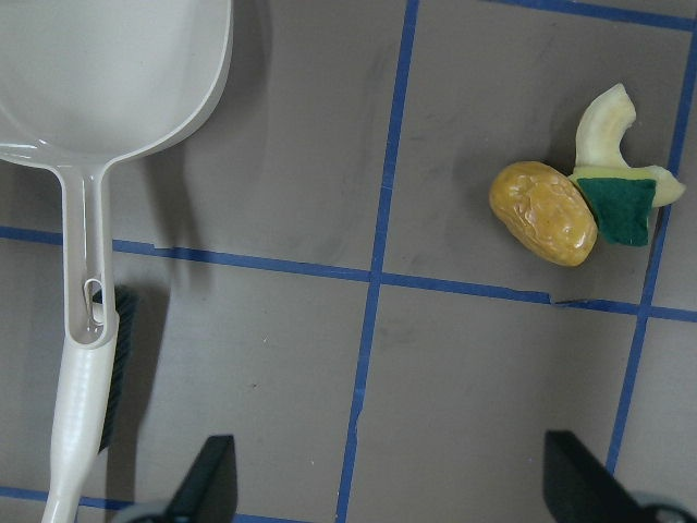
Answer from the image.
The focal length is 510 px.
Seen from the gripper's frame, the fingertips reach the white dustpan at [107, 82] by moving eight inches to the left, seven inches up and ten inches forward.
